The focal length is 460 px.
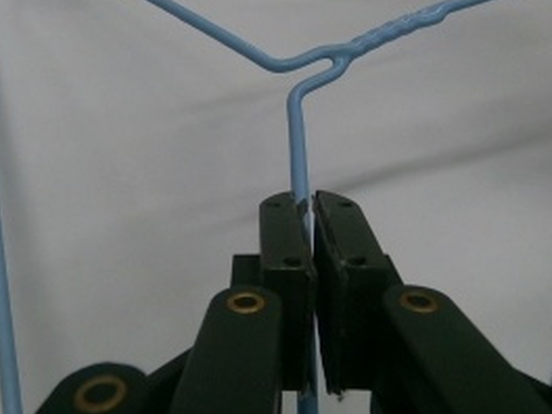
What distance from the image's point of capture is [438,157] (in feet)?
0.660

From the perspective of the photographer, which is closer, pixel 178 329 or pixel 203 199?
pixel 178 329

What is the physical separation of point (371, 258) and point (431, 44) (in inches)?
8.02

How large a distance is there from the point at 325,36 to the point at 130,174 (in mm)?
126

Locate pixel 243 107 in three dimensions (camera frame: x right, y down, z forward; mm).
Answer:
(-14, -43, 196)

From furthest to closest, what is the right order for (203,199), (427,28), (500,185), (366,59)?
(427,28) → (366,59) → (500,185) → (203,199)

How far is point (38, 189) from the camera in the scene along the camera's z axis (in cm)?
15.8

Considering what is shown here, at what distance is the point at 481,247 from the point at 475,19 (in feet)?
0.502

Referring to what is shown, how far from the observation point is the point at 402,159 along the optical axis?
0.197m

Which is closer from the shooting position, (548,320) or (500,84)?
(548,320)

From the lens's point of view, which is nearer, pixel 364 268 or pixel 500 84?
pixel 364 268

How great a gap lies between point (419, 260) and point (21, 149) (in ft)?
0.505

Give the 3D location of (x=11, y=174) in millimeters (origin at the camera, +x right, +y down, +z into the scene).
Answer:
(-95, -12, 159)

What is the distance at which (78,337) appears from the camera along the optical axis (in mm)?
135

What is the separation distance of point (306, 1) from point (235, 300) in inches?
8.50

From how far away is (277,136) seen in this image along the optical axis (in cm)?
19.1

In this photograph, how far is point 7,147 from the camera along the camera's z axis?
0.538ft

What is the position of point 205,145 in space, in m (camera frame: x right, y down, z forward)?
(-0.028, -0.025, 0.182)

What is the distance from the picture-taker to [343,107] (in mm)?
207

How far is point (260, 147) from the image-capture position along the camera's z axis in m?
0.186

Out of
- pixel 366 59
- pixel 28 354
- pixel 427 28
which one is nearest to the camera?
pixel 28 354

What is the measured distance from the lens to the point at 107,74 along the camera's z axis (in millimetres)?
192

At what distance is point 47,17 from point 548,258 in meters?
0.240
